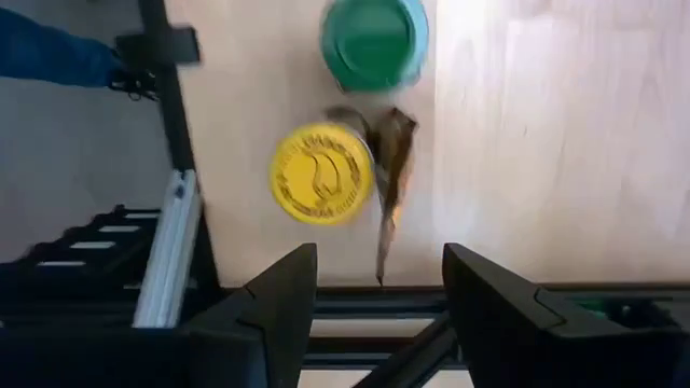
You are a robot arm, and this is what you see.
How far must I translate sideways so my jaws align with the yellow-lidded jar near (321,176)? Use centimetres. No need to be exact.
Answer: left by 2
Would moving the gripper 5 centimeters in its pointing direction leave it still before the green-lidded jar near (374,30)? Write 1 for yes and 0 for no.
Answer: 1
What is the forward (approach-axis) distance from the jaw tips to the yellow-lidded jar near (321,176)? Use centimetres. No need to be exact. Just the number.
Answer: 6
Using the camera on the wrist, should the hand be nudged up or down to point right at the green-lidded jar near (374,30)?
Answer: up
